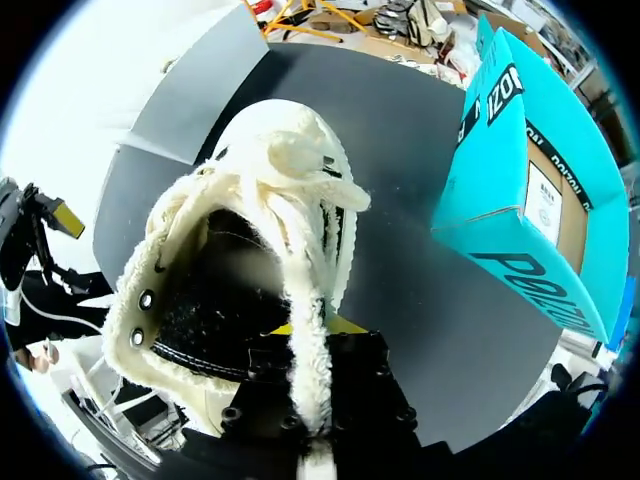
Judging from the image, how far is point (x=391, y=121) from point (x=488, y=210) (inches)? Roughly is fine. Return JSON.

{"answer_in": 8}

Judging from the image, how far is point (x=450, y=324) from point (x=479, y=314) (inches)? Roughly is fine. Return JSON.

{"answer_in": 2}

Judging from the image, how far is point (x=154, y=183) from point (x=416, y=174) (inches)? Roughly is fine. Return JSON.

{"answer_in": 18}

Judging by depth only, is point (x=391, y=121) nearer to the viewer than point (x=464, y=136)? Return JSON.

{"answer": false}

What's the distance from my viewpoint to point (x=416, y=174) (inches)? Roughly is fine. Return JSON.

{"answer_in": 9}

How far away from the viewer does point (x=450, y=324) sit (inches)? Roughly is fine. Return JSON.

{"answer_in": 9}

Is it point (x=479, y=314) or point (x=488, y=210) that's farther from the camera? Return JSON.

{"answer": "point (x=479, y=314)"}

